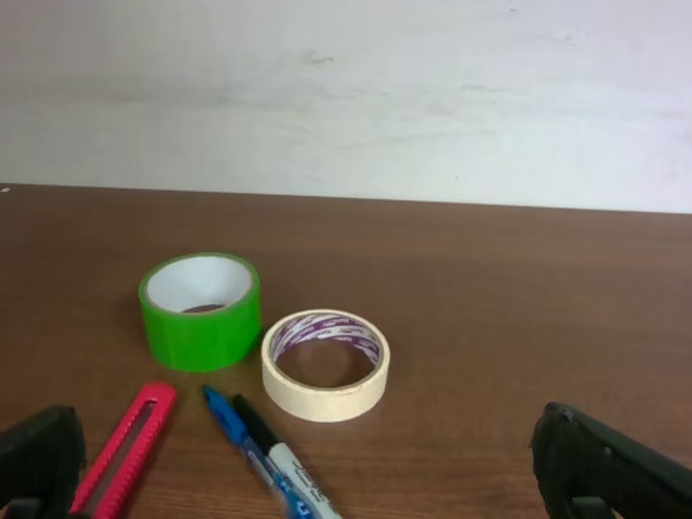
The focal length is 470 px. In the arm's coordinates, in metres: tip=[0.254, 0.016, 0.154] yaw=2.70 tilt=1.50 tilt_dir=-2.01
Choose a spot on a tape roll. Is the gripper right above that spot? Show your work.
Tape roll: pixel (201, 289)
Going straight down, the gripper lands: below the image
Gap right in the image ≈ -0.090 m
Gap up in the image ≈ 0.258 m
Image right, in the arm's axes = (cos(yaw), sin(yaw)) = (cos(2.70), sin(2.70)) = (-0.904, 0.427)
Image up, in the arm's axes = (-sin(yaw), cos(yaw)) = (-0.427, -0.904)
Move = gap right × image right + gap up × image up = -0.090 × (-0.904, 0.427) + 0.258 × (-0.427, -0.904) = (-0.029, -0.272) m
Target = tip + move = (0.254, 0.016) + (-0.029, -0.272) = (0.225, -0.256) m
Distance to move = √((-0.029)² + (-0.272)²) = 0.274 m
Lined up (within 0.02 m)? 0.274 ≥ 0.02, so no
